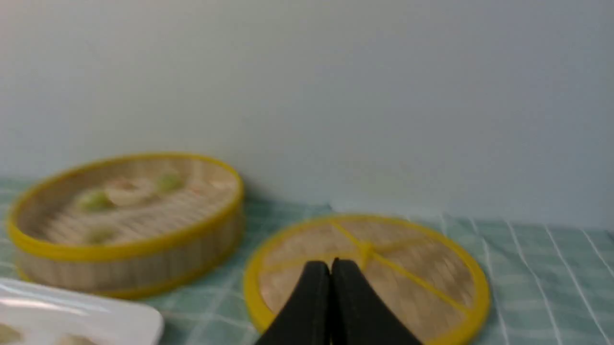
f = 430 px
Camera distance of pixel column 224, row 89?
The distance between the lens and pixel column 224, row 89 is 59.1 centimetres.
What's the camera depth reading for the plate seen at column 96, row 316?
Looking through the camera, the plate seen at column 96, row 316 is about 41.7 centimetres away.
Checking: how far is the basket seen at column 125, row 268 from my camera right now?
From where the picture was taken, the basket seen at column 125, row 268 is about 43.4 centimetres away.
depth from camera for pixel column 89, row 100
Pixel column 89, row 100 is at a depth of 63.8 centimetres.
